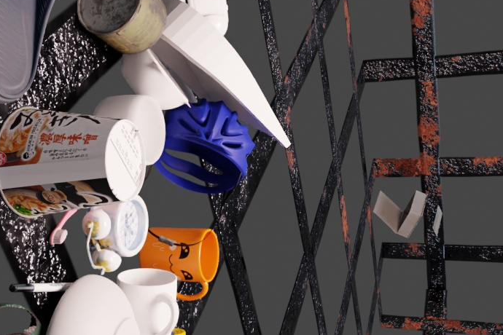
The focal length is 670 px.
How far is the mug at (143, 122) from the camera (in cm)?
88.6
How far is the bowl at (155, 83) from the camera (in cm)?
92.2
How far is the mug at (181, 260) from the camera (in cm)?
99.4
